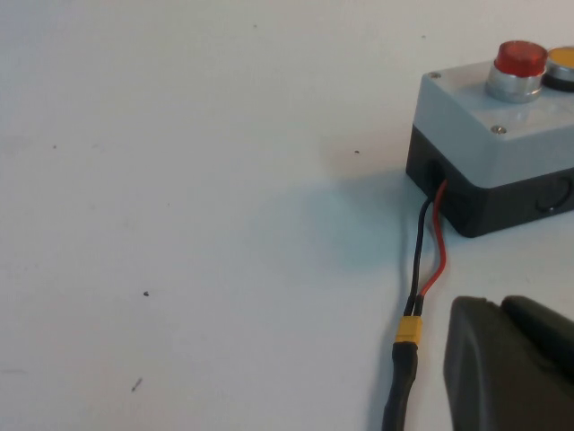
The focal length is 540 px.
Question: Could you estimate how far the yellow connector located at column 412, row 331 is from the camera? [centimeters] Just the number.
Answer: 24.4

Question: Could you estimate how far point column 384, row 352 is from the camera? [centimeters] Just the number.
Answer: 24.6

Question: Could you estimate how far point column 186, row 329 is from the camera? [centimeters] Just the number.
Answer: 25.9

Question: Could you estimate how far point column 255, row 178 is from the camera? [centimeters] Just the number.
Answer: 34.8

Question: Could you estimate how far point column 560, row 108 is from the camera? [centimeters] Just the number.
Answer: 27.3

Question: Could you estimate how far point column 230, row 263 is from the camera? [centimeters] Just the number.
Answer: 29.1

